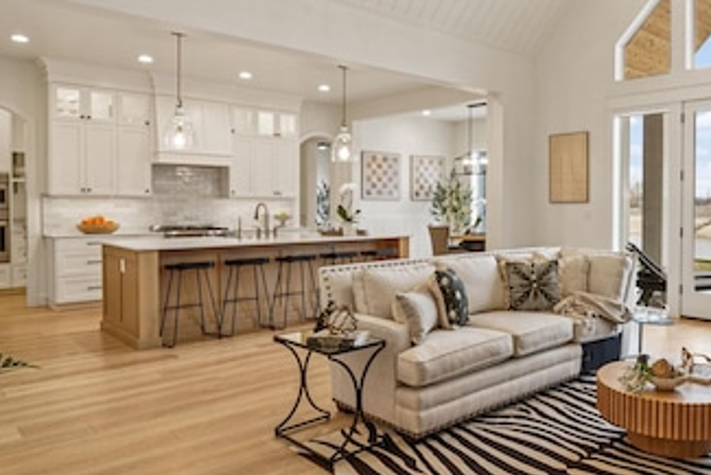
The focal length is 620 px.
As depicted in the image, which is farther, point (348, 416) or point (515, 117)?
point (515, 117)

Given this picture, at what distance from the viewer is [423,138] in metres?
12.1

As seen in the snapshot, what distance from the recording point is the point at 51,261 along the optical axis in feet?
27.8

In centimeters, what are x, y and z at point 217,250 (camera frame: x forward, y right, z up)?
(625, -121, -11)

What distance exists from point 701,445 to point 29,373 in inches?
186

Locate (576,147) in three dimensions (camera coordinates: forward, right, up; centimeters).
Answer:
(707, 269, 109)

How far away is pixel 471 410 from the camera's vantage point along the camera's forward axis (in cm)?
350

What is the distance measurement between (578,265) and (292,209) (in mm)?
6422

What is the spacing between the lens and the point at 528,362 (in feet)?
12.4

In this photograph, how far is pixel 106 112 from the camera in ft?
28.6

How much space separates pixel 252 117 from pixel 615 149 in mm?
5463

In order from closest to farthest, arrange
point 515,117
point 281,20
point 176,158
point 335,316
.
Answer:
point 335,316 → point 281,20 → point 515,117 → point 176,158

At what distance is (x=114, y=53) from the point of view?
795 centimetres

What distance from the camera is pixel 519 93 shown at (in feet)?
24.5

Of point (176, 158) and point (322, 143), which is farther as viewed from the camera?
point (322, 143)

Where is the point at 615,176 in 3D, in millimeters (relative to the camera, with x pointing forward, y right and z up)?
(6742, 3051, 714)

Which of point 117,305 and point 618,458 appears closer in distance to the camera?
point 618,458

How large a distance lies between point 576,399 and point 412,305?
1.28 meters

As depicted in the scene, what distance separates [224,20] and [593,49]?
13.6 feet

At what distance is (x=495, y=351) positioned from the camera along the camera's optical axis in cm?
356

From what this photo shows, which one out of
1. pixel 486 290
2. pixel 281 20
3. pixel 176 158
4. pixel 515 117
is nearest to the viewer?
pixel 486 290

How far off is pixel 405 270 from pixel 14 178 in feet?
24.5

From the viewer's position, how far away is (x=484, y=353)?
11.5 feet
